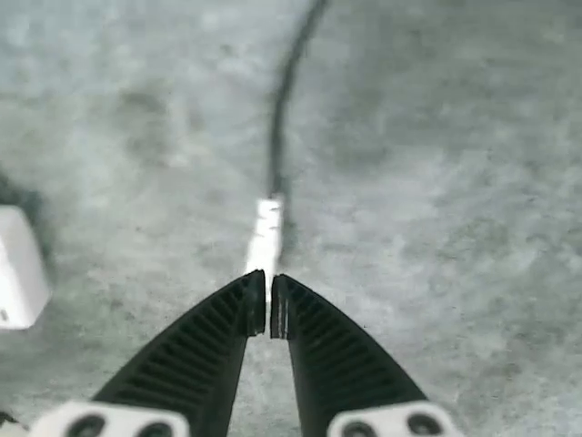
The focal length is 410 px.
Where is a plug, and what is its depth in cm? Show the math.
Position in the image: (265, 232)
Endpoints: (248, 245), (280, 251)
Apparent size = √((280 - 248)² + (251 - 245)²) = 33 px
True size ≈ 1.3 cm
Distance = focal length · true size / apparent size = 410 · 1.3 / 33 = 16.2 cm
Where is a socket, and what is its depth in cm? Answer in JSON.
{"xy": [18, 278], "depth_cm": 15.1}
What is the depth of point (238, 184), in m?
0.15
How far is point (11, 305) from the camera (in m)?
0.15
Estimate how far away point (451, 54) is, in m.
0.12
